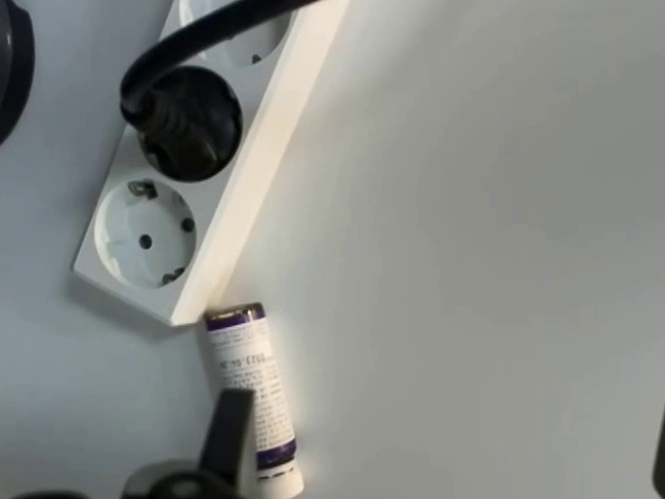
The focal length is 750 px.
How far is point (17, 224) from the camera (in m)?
0.325
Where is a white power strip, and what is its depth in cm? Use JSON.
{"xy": [167, 226], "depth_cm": 28.5}
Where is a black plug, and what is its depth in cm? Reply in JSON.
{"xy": [185, 119], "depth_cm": 23.7}
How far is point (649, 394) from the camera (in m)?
0.272
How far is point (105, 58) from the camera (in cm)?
30.5
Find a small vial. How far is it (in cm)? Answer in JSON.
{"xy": [236, 324], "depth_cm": 28.5}
